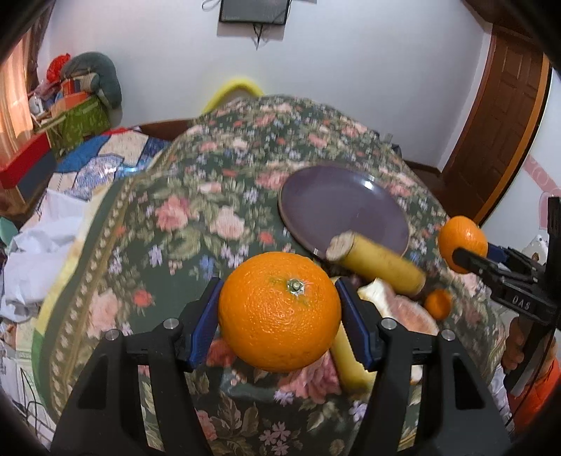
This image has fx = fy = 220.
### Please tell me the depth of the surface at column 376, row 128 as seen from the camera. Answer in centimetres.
about 155 cm

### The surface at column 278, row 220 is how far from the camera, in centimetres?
about 27 cm

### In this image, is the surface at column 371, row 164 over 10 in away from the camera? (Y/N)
Y

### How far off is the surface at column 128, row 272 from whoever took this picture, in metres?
about 0.18 m

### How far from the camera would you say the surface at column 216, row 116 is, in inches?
about 23 in

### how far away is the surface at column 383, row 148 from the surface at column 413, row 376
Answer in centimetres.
about 62 cm

